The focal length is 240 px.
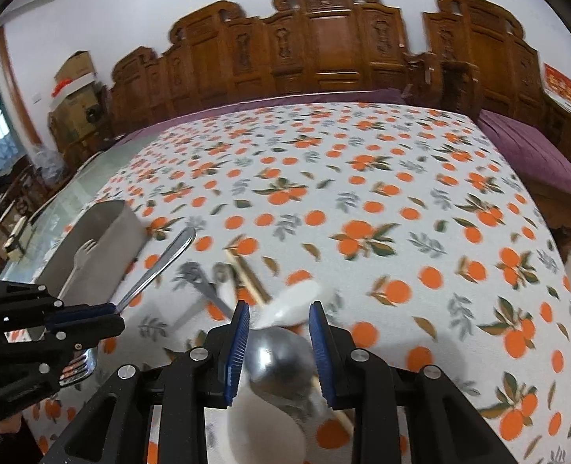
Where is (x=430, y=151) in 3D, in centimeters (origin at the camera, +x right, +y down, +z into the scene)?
(21.8, -12.4, 30.5)

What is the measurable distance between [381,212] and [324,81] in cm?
105.3

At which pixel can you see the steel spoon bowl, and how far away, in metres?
(277,354), 0.137 metres

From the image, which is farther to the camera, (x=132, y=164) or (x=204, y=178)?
(x=132, y=164)

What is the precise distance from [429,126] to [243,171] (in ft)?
1.164

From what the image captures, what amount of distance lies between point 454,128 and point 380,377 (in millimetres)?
498

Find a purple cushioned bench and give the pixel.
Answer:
(532, 153)

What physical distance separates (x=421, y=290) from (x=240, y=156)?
328 millimetres

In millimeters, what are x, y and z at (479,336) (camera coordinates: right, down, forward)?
(146, 73, 124)

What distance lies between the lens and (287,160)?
0.340 metres

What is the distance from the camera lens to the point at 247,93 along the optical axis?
115.1cm

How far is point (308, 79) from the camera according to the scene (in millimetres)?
1023

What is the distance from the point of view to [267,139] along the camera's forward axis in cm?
41.2

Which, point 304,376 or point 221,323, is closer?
point 304,376

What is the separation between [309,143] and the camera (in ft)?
1.213

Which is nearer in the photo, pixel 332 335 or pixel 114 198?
pixel 332 335

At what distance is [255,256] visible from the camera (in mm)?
221

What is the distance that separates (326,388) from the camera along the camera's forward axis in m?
0.066

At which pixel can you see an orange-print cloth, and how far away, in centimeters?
(399,220), 22.0 centimeters

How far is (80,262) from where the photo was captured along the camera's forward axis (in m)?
0.263
